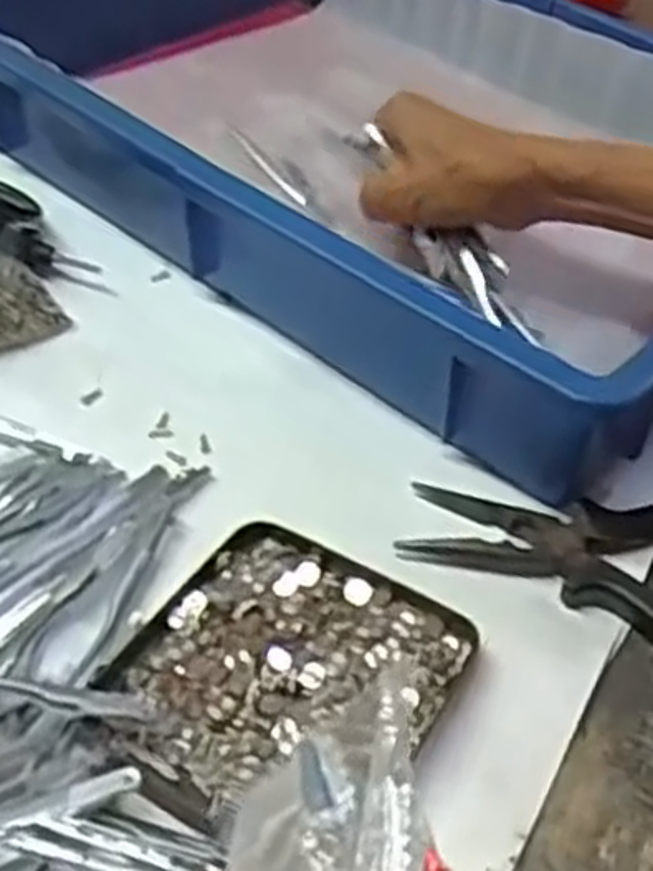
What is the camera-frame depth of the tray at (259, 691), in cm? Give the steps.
Opposite edges: (387, 578), (165, 810)
Actual size across the view ≈ 10.3 cm
Size in pixels = √((387 − 165)² + (810 − 578)²) = 321 px
Focal length ≈ 1100 px
Distance = focal length × actual size ÷ size in pixels = 1100 × 10.3 ÷ 321 = 35.3 cm
